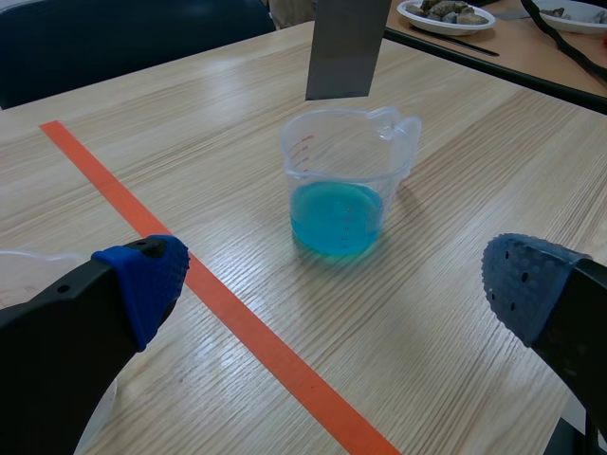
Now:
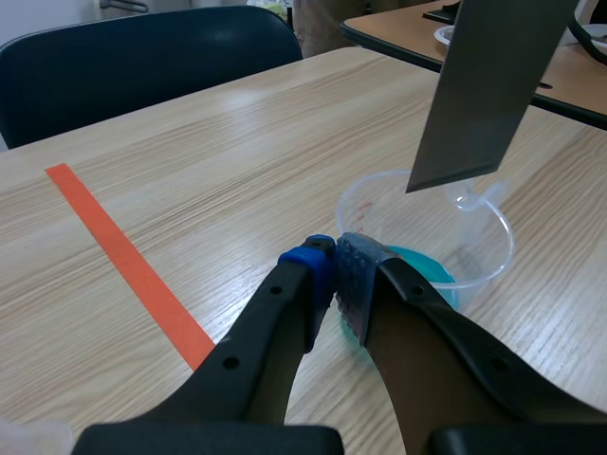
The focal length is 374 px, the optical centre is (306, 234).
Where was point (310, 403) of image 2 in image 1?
[264, 288]
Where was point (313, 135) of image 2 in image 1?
[279, 96]
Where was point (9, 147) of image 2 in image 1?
[2, 108]
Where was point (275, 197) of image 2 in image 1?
[243, 145]
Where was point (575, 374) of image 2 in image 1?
[474, 268]
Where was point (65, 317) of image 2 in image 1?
[67, 234]
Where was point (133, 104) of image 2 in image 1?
[116, 71]
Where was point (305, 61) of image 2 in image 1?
[276, 32]
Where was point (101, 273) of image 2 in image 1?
[95, 203]
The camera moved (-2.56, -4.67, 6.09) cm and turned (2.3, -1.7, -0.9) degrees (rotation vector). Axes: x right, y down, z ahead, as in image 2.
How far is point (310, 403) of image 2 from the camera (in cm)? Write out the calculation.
Same point in image 1: (264, 288)
Lens distortion: small
Corrected for the turn = (264, 288) rotated by (-2.3, 1.7, 0.9) degrees = (274, 303)
Parallax in y = 303 - 403 = -100 px
Pixels from centre = 303 - 234 = 69 px
Depth = (focal length * move down - pixels from centre * move ahead) / parallax = (374 * (-4.67) - 69 * 6.09) / (-100) = (-1746.58 - 420.21) / (-100) = -2166.79 / (-100) = 21.7 cm
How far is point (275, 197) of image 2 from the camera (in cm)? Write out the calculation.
Same point in image 1: (243, 145)
Lens distortion: small
Corrected for the turn = (243, 145) rotated by (-2.3, 1.7, 0.9) degrees = (256, 160)
Parallax in y = 160 - 197 = -37 px
Pixels from centre = 160 - 234 = -74 px
Depth = (focal length * move down - pixels from centre * move ahead) / parallax = (374 * (-4.67) - (-74) * 6.09) / (-37) = (-1746.58 - (-450.66)) / (-37) = -1295.92 / (-37) = 35.0 cm
